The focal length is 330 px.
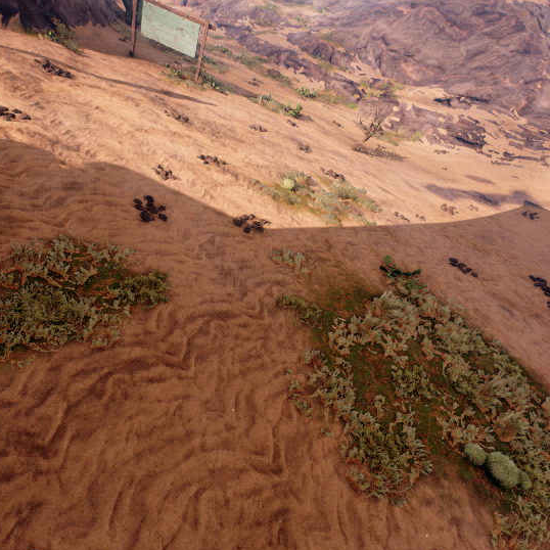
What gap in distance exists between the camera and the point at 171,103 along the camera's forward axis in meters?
10.6

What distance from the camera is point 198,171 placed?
7466 millimetres

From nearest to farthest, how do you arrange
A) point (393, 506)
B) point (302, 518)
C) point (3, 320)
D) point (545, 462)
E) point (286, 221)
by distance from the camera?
point (302, 518) → point (3, 320) → point (393, 506) → point (545, 462) → point (286, 221)

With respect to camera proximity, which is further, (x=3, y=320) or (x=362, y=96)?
(x=362, y=96)

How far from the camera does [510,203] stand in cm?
1445

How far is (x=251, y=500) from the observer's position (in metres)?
2.86

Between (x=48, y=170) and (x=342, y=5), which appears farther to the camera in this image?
(x=342, y=5)

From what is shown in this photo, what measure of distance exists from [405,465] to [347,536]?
1.07 m

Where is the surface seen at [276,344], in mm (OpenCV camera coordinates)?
(10, 926, 4398)

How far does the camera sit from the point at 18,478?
2319 millimetres

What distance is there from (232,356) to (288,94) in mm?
20514

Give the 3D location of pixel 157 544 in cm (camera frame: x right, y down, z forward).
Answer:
(-87, 200, 237)

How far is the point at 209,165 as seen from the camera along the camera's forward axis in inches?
312

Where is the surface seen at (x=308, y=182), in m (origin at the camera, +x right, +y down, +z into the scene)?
(0.94, -2.69, 9.60)

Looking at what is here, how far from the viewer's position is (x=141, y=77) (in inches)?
465

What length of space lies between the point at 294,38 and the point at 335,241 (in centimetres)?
3078

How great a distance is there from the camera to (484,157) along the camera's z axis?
18879mm

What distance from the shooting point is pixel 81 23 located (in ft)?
46.3

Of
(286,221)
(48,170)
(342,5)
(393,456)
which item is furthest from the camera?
(342,5)

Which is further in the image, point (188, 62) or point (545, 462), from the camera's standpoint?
point (188, 62)

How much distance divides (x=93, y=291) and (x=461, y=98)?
92.4ft

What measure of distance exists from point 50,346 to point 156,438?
4.63ft

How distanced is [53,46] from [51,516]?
13.2 meters
